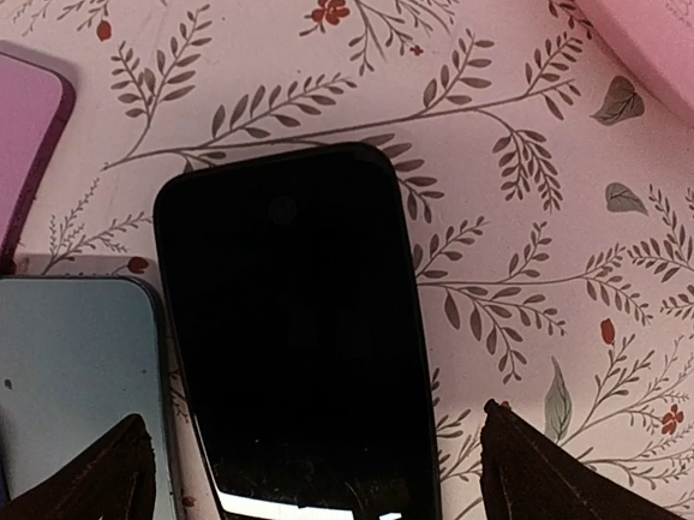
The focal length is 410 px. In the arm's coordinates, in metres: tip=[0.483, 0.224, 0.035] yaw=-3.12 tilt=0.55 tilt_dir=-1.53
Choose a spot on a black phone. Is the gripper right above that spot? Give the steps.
Black phone: at (283, 250)
Going straight down, the gripper lands at: (317, 418)
Offset right in the image ~ -0.008 m
Offset up in the image ~ 0.048 m
Image right, in the arm's axes = (cos(yaw), sin(yaw)) = (cos(-3.12), sin(-3.12)) = (-1.000, -0.022)
Image up, in the arm's axes = (-sin(yaw), cos(yaw)) = (0.022, -1.000)
Move = offset right * image right + offset up * image up = -0.008 * (-1.000, -0.022) + 0.048 * (0.022, -1.000) = (0.009, -0.048) m
Goal = tip + move = (0.483, 0.224) + (0.009, -0.048) = (0.492, 0.176) m
Distance to move = sqrt(0.009**2 + (-0.048)**2) = 0.049 m
Lined up (within 0.02 m)? 0.049 >= 0.02, so no
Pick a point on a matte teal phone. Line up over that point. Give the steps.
Matte teal phone: at (76, 351)
Going straight down, the gripper lands at: (317, 418)
Offset right in the image ~ -0.076 m
Offset up in the image ~ 0.018 m
Image right, in the arm's axes = (cos(yaw), sin(yaw)) = (cos(-3.12), sin(-3.12)) = (-1.000, -0.022)
Image up, in the arm's axes = (-sin(yaw), cos(yaw)) = (0.022, -1.000)
Move = offset right * image right + offset up * image up = -0.076 * (-1.000, -0.022) + 0.018 * (0.022, -1.000) = (0.076, -0.016) m
Goal = tip + move = (0.483, 0.224) + (0.076, -0.016) = (0.559, 0.208) m
Distance to move = sqrt(0.076**2 + (-0.016)**2) = 0.078 m
Lined up to begin with (within 0.02 m)? 0.078 >= 0.02, so no
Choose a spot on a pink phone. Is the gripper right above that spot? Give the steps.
Pink phone: at (6, 111)
Going straight down, the gripper lands at: (317, 418)
Offset right in the image ~ -0.114 m
Offset up in the image ~ 0.101 m
Image right, in the arm's axes = (cos(yaw), sin(yaw)) = (cos(-3.12), sin(-3.12)) = (-1.000, -0.022)
Image up, in the arm's axes = (-sin(yaw), cos(yaw)) = (0.022, -1.000)
Move = offset right * image right + offset up * image up = -0.114 * (-1.000, -0.022) + 0.101 * (0.022, -1.000) = (0.116, -0.098) m
Goal = tip + move = (0.483, 0.224) + (0.116, -0.098) = (0.599, 0.126) m
Distance to move = sqrt(0.116**2 + (-0.098)**2) = 0.152 m
Lined up (within 0.02 m)? 0.152 >= 0.02, so no
